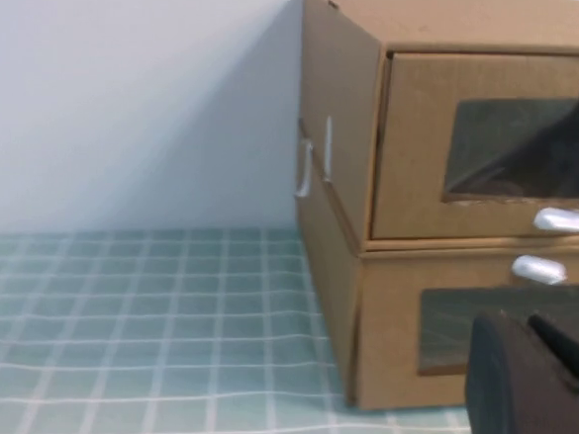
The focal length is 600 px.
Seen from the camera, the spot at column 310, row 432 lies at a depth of 18 in.
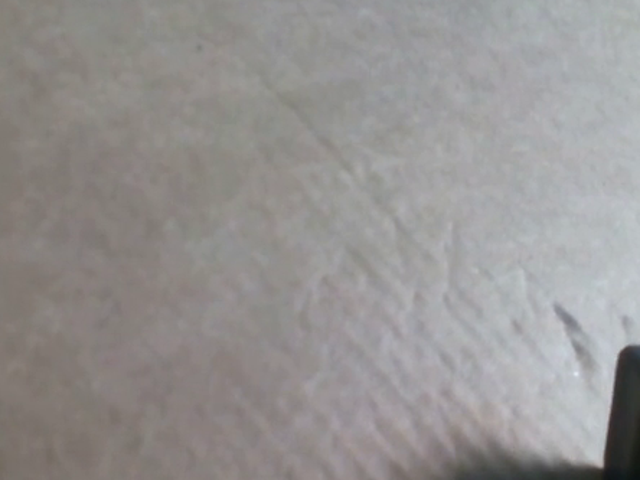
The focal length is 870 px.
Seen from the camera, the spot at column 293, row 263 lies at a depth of 5 in.
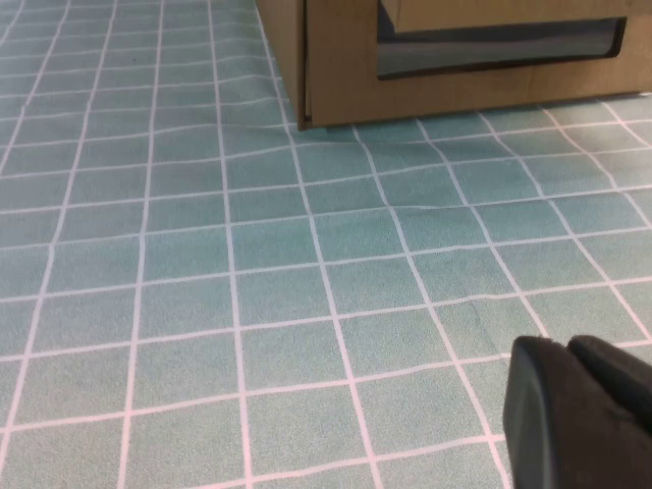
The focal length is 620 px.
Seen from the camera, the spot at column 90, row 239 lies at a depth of 14 in.
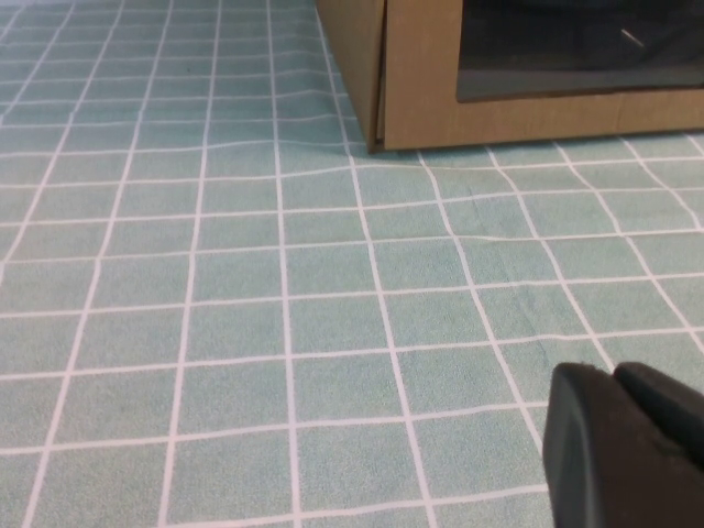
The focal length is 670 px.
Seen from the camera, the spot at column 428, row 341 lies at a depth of 12 in.
